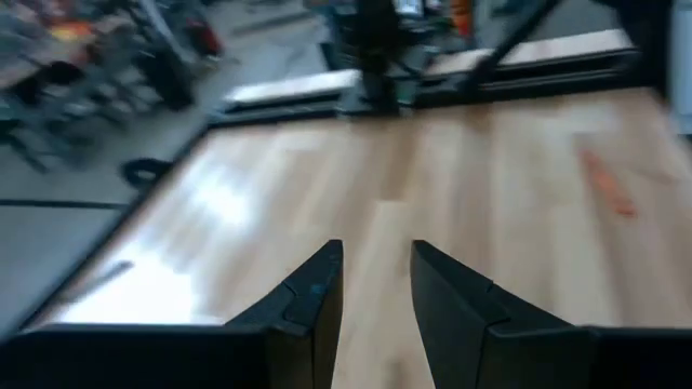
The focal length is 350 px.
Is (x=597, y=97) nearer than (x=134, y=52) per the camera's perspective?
Yes

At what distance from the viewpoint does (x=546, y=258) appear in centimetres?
31.5

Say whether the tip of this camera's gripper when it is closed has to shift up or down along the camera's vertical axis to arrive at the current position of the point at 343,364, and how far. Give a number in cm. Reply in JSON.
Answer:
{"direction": "down", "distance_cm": 12.4}

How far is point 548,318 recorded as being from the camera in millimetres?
62

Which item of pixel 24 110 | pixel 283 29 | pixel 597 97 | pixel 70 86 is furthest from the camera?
pixel 283 29

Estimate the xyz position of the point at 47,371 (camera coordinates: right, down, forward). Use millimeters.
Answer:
(-30, 17, 34)

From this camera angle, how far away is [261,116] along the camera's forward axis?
67.3 cm

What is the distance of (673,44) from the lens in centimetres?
39.1

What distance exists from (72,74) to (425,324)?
163.10 inches

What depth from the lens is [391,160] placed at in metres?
0.485

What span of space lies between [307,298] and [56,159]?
427.5 centimetres

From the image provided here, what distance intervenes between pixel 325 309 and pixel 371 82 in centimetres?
52.6

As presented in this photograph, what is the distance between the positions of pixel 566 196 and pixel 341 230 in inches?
9.55

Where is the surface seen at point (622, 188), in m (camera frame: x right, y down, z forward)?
(0.273, -0.009, 0.346)

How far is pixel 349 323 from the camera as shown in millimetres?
324

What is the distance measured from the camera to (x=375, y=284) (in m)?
0.347

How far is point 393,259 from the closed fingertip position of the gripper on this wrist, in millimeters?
260

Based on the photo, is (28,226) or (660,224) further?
(28,226)

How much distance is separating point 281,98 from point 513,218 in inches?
20.02

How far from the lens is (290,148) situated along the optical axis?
1.921ft

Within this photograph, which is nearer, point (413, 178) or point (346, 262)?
point (346, 262)

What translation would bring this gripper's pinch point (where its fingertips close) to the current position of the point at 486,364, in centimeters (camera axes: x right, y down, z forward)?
(1.4, 1.0, -4.9)

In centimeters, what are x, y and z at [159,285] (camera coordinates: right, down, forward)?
(-23.5, 11.0, 43.4)

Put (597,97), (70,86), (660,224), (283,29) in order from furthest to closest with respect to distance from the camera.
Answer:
(283,29)
(70,86)
(597,97)
(660,224)

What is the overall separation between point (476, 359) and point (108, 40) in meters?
4.338

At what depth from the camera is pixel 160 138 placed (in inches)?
121.31

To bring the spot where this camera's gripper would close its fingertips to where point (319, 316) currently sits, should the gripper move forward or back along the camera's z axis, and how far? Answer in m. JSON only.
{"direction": "back", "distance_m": 0.048}
